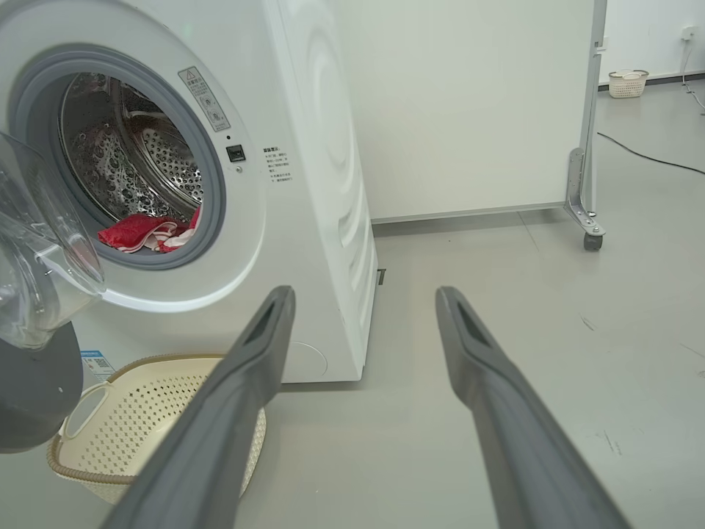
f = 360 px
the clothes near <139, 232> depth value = 60.3 cm
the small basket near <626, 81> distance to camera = 209.6 cm
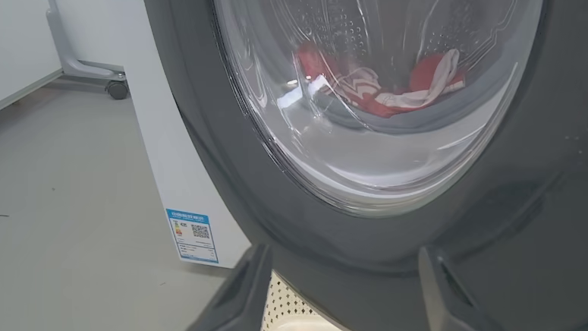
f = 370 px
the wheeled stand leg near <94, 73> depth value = 111.4 cm
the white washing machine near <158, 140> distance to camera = 50.5 cm
